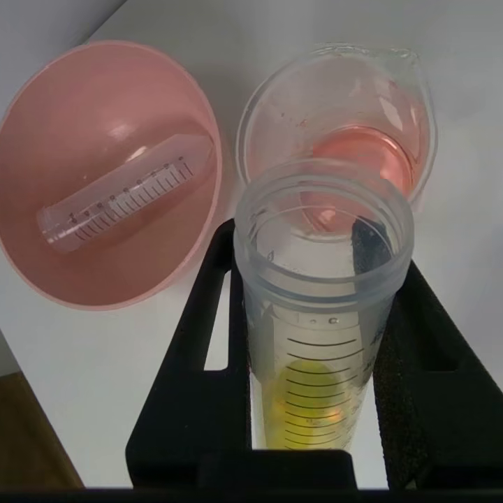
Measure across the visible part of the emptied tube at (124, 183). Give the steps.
True span ≈ 2.9 cm
Opposite edges: (116, 169), (139, 209)
Apparent span = √((139 − 116)² + (209 − 169)²) = 46 px
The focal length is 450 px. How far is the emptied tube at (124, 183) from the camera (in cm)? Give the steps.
Distance from the camera = focal length × true span / apparent span = 450 × 2.9 / 46 = 28.4 cm
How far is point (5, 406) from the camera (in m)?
1.400
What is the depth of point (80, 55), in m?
0.257
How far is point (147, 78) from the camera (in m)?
0.272
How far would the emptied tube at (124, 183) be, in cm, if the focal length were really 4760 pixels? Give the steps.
Distance from the camera = focal length × true span / apparent span = 4760 × 2.9 / 46 = 300.1 cm
